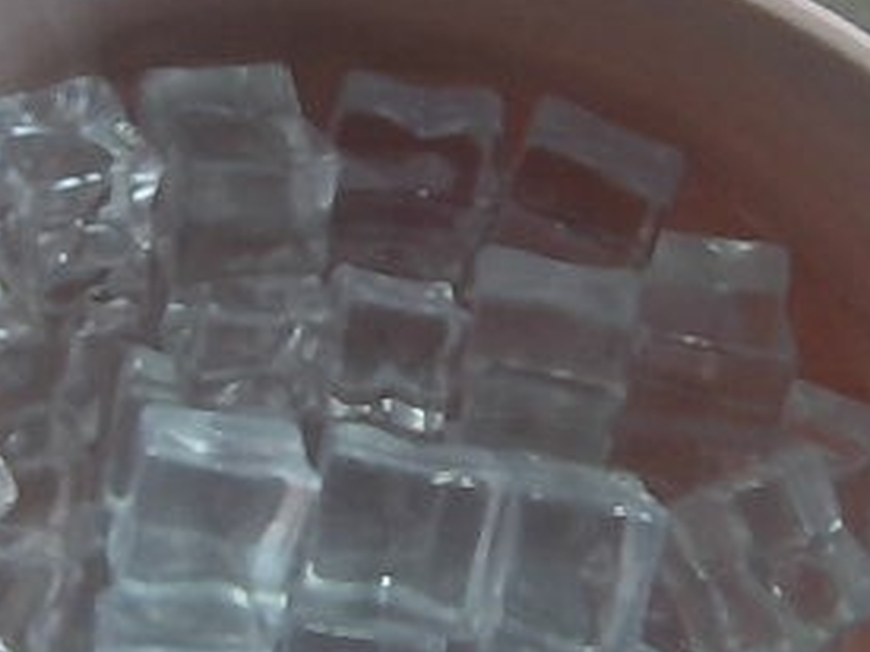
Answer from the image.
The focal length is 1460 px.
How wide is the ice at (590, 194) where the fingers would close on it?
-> 2.2cm
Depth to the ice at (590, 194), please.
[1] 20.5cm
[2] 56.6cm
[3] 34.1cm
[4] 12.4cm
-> 1
